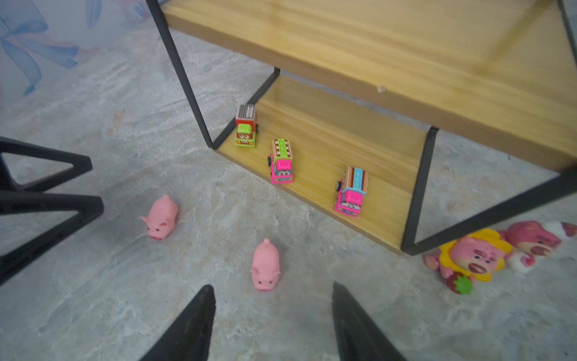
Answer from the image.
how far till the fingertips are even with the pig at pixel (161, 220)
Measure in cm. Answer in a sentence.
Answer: It's 13.3 centimetres.
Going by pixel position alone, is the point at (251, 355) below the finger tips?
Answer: Yes.
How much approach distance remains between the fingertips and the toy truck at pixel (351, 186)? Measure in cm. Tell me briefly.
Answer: Approx. 14.6 centimetres.
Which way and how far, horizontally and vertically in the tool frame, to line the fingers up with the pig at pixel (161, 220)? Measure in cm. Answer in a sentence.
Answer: Shift 12.9 centimetres to the left and 5.9 centimetres down.
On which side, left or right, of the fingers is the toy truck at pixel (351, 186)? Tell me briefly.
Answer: Right, no doubt.
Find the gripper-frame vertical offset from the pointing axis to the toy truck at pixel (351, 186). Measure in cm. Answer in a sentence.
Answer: The gripper should go 2.5 centimetres down.
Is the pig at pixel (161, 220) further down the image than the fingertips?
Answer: No.
